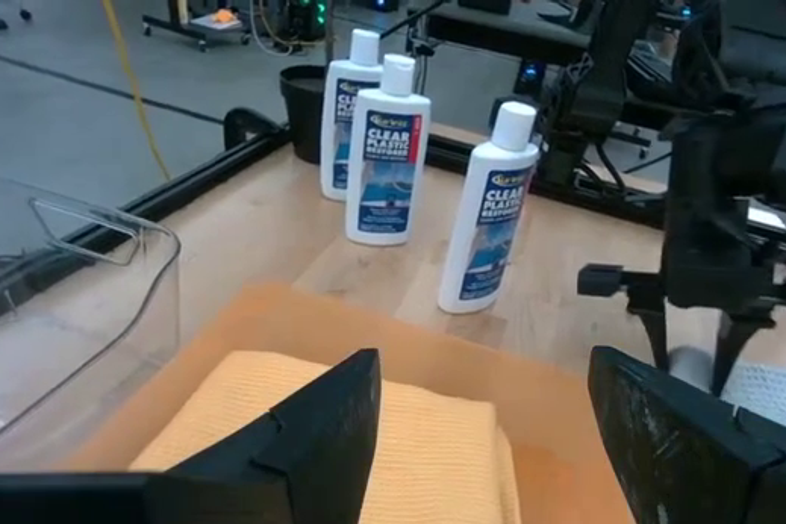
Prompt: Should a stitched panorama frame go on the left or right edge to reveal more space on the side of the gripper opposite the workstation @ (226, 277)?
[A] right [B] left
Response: A

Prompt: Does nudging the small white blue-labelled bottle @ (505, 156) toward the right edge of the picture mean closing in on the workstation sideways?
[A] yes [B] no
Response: B

